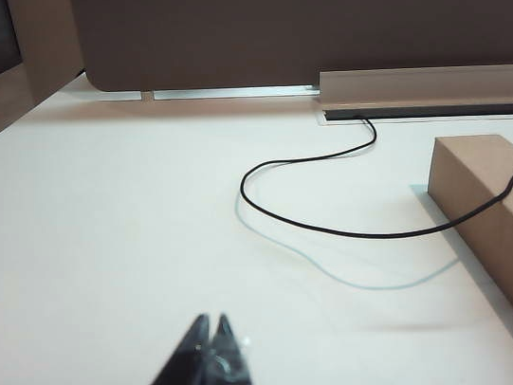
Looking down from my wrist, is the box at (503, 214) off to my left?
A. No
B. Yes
A. No
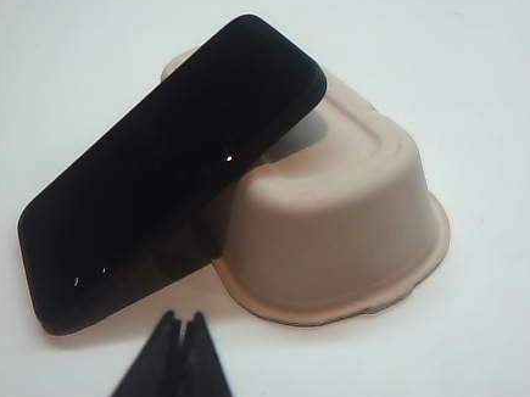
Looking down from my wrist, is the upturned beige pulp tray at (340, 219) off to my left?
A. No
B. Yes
A. No
